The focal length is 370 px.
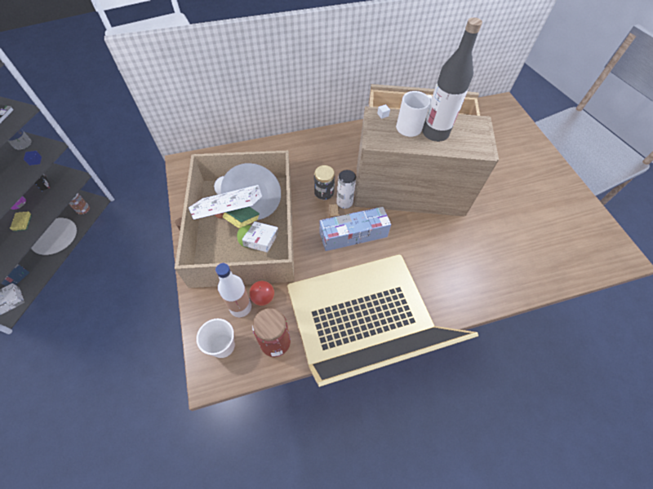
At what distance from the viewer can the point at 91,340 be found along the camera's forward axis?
5.351 ft

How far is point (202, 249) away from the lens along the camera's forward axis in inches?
44.16

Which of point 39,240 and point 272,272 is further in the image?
point 39,240

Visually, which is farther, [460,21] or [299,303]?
[460,21]

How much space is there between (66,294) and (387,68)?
1.71m

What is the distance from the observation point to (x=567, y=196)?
1.26 m

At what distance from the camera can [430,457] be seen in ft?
4.69

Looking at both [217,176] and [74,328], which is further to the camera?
[74,328]

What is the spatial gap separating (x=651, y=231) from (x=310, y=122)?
1929 millimetres

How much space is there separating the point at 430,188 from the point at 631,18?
199.7 cm

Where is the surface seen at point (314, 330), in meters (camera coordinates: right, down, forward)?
(-0.031, 0.229, 0.992)

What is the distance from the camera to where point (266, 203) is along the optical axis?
114.0cm

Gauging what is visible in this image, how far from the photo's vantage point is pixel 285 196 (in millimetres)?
1233

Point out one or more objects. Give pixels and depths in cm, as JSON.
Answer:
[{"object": "mug", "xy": [411, 116], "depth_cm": 97.3}, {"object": "sponge", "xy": [242, 216], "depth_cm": 103.0}, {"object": "jar", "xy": [324, 182], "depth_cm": 115.7}]

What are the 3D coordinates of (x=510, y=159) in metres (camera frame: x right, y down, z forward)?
(0.662, -0.307, 1.344)

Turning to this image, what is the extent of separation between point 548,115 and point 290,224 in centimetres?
224.7

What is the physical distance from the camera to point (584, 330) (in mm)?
1702

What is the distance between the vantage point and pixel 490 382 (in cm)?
157.6
